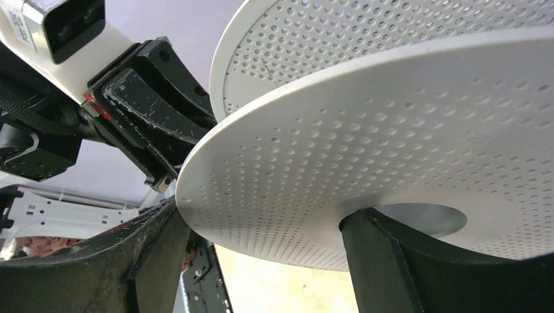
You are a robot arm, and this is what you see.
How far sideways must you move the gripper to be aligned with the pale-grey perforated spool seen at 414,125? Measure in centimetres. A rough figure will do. That's 4 cm right.
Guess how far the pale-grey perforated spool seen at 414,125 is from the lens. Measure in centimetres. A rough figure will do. The camera is 7 cm from the pale-grey perforated spool seen at 414,125.
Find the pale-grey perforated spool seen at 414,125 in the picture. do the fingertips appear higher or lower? The fingertips are lower in the picture.
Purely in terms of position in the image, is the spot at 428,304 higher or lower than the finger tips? In the image, the spot at 428,304 appears lower than the finger tips.
